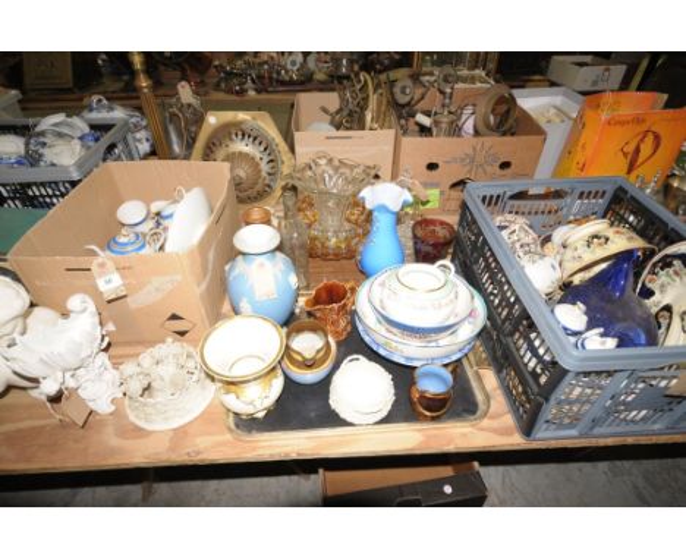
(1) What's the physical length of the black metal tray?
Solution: Looks like 49.5 centimetres.
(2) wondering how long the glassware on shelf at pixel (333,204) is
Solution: Somewhere around 26.7 centimetres.
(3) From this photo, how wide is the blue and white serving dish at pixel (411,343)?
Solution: 21.8 centimetres
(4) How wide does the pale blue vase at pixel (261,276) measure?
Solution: Just about 13.7 centimetres.
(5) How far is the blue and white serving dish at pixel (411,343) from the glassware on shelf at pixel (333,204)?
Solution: I get 44.1 centimetres.
